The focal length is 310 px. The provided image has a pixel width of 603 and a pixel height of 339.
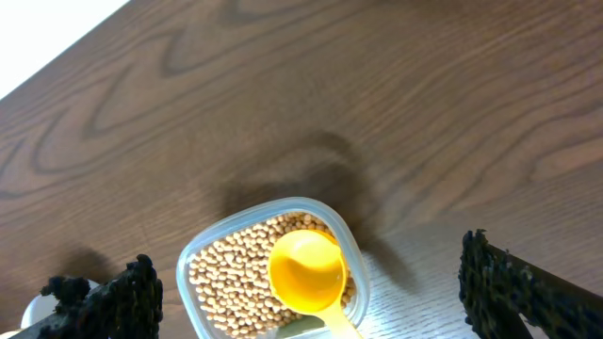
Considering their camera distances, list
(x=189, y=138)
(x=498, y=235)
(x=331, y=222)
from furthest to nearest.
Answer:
(x=189, y=138) → (x=498, y=235) → (x=331, y=222)

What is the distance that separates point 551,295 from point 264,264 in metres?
0.237

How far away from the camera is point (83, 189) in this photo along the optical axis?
38.6 centimetres

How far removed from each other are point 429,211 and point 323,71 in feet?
0.543

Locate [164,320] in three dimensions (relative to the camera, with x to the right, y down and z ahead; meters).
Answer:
(-0.163, 0.185, 0.368)

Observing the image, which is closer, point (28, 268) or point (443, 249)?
point (443, 249)

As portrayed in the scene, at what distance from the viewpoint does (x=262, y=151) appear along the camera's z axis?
318 mm

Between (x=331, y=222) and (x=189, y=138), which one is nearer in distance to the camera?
(x=331, y=222)

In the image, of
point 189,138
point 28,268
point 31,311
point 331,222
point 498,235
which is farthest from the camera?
point 28,268

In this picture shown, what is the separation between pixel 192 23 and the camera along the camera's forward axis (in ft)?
1.082

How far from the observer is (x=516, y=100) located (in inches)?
10.20

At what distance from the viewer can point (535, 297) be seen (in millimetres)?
63

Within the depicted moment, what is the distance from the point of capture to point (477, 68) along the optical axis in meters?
0.268

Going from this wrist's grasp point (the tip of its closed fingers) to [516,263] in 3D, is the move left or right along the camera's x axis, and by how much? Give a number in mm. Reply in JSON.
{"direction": "right", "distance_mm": 52}

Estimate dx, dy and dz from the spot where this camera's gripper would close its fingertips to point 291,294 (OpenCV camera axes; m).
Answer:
(-0.005, 0.068, 0.154)

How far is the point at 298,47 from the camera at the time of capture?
0.993ft

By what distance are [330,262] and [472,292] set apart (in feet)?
0.563

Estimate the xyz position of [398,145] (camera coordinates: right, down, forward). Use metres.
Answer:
(0.092, -0.021, 0.283)

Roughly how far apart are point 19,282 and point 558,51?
2.252 ft

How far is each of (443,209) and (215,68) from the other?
268 mm

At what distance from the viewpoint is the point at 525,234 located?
0.259m

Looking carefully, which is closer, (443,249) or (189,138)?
(443,249)

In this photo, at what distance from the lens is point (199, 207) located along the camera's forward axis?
343mm

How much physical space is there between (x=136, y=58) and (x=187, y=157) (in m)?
0.132

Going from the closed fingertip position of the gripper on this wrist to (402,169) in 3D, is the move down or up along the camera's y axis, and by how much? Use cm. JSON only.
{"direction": "up", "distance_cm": 3.4}

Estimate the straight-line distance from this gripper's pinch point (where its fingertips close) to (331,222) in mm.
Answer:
140

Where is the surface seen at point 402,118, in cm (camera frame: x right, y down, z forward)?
(9.6, -4.6, 28.2)
